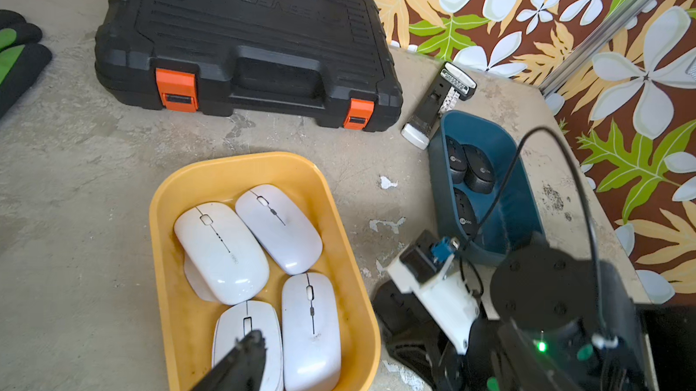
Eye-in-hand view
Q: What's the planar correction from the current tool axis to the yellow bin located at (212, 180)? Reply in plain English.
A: To center the yellow bin located at (212, 180) on the tool axis, the gripper moves 19 cm to the left and 5 cm down.
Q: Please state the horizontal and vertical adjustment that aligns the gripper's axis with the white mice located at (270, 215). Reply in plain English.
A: To center the white mice located at (270, 215) on the tool axis, the gripper moves 13 cm to the left and 9 cm down.
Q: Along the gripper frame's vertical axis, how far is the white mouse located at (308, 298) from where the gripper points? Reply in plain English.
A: In the gripper frame, the vertical correction needed to align with the white mouse located at (308, 298) is 16 cm down.
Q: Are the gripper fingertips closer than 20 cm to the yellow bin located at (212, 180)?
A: no
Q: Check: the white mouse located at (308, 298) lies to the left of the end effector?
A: yes
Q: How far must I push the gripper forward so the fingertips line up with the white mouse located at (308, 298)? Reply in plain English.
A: Approx. 16 cm.
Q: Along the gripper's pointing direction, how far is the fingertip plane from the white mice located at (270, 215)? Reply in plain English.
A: 22 cm.
